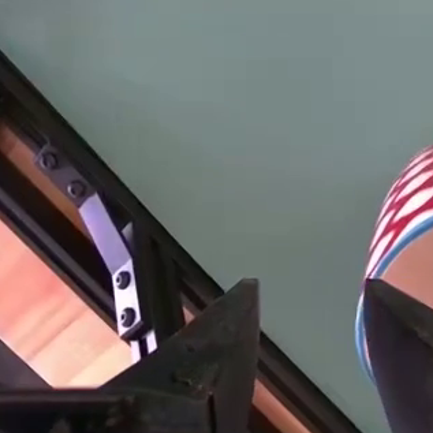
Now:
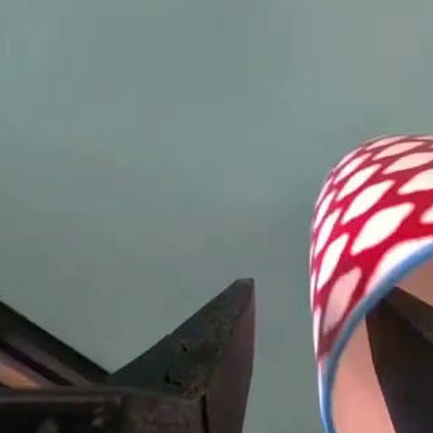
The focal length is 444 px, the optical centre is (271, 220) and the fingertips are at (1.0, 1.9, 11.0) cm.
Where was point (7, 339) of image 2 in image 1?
[188, 282]
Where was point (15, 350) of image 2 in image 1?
[194, 294]
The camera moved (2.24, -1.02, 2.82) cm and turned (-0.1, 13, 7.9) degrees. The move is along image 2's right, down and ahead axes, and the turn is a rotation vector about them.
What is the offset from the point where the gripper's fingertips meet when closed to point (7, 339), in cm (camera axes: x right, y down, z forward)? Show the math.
Match in image 1: (188, 282)
Lens distortion: small
Without the rotation = (188, 282) rotated by (0.1, -13, -7.9) degrees = (88, 304)
Shift in x = 88 - 7 = 81 px
Pixels from centre = 88 - 271 = -183 px
Depth = (focal length * move right - pixels from centre * move ahead) / shift = (444 * 2.24 - (-183) * 2.82) / 81 = (994.56 - (-516.06)) / 81 = 1510.62 / 81 = 18.6 cm
Right of the camera ≈ -11.2 cm
Down from the camera ≈ 5.1 cm
Offset = (right, down, depth) - fingertips = (-11.2, 5.1, 18.6) - (1.0, 1.9, 11.0) = (-12.2, 3.2, 7.6) cm
If I closed now, would that point be between the fingertips? no
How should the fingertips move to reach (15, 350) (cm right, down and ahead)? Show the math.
Match in image 1: (194, 294)
Lens distortion: small
Without the rotation = (194, 294) rotated by (0.1, -13, -7.9) degrees = (96, 316)
Shift in x = 96 - 15 = 81 px
Pixels from centre = 96 - 271 = -175 px
Depth = (focal length * move right - pixels from centre * move ahead) / shift = (444 * 2.24 - (-175) * 2.82) / 81 = (994.56 - (-493.5)) / 81 = 1488.06 / 81 = 18.4 cm
Right of the camera = (x - centre x) * depth / focal length = (15 - 271) * 18.4 / 444 = -10.6 cm
Down from the camera = (y - centre y) * depth / focal length = (350 - 220) * 18.4 / 444 = 5.4 cm
Offset = (right, down, depth) - fingertips = (-10.6, 5.4, 18.4) - (1.0, 1.9, 11.0) = (-11.6, 3.5, 7.4) cm
If I closed now, would that point be between the fingertips? no
